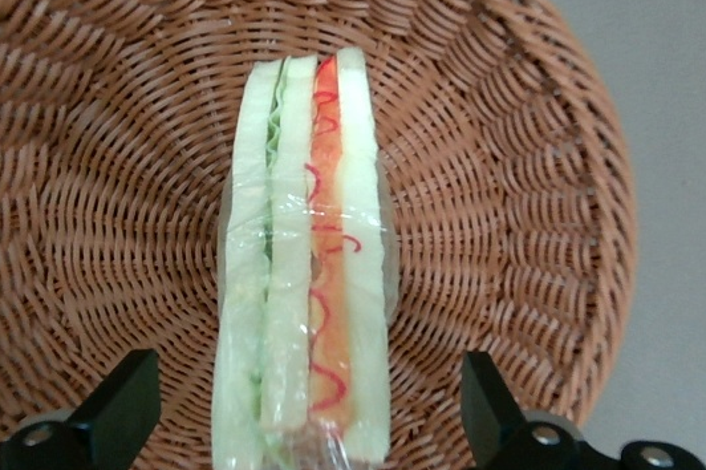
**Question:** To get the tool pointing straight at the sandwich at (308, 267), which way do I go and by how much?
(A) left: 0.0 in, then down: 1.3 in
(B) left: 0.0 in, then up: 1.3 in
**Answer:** (B)

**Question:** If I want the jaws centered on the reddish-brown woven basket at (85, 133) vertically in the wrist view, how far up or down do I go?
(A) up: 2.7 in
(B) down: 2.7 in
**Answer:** (A)

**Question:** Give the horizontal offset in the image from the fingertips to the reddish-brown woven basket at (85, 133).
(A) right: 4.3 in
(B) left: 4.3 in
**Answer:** (B)

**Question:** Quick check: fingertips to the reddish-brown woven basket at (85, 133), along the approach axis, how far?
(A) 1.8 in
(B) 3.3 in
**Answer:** (B)

